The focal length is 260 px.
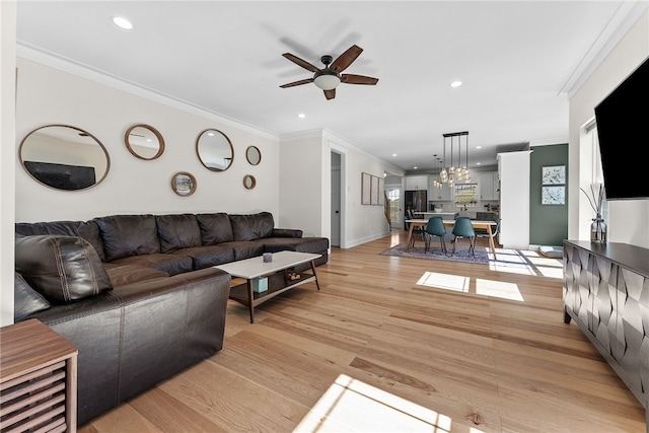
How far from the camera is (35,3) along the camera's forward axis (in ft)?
6.48

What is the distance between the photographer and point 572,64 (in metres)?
2.77

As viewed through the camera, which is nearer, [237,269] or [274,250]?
[237,269]

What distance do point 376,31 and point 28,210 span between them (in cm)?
367

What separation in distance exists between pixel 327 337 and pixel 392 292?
129cm

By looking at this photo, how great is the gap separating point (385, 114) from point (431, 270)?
8.62 feet

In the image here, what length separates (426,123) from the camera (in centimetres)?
479

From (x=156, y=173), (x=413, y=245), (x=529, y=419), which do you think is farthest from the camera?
(x=413, y=245)

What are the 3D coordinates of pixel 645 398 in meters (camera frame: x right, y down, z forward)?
(1.44, 0.82, 1.18)

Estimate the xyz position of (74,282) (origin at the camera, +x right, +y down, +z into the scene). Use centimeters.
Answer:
(-111, 29, 116)

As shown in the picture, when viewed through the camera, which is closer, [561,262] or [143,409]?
[143,409]

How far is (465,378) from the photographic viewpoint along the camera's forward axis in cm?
153

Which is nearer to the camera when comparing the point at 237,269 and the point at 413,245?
the point at 237,269

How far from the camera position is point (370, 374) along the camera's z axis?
1.58 metres

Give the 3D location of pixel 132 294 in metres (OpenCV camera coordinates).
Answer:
(-0.95, 0.39, 1.30)

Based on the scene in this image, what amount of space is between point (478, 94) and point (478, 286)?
2.55 meters

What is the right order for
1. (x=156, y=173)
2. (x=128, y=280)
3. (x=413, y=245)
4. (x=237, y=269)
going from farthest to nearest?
(x=413, y=245)
(x=156, y=173)
(x=237, y=269)
(x=128, y=280)

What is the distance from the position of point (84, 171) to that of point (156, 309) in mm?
2547

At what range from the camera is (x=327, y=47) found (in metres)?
2.50

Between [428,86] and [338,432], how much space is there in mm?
3613

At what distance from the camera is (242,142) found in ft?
15.9

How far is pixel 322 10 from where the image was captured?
2.03 metres

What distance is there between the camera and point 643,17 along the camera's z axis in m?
1.90
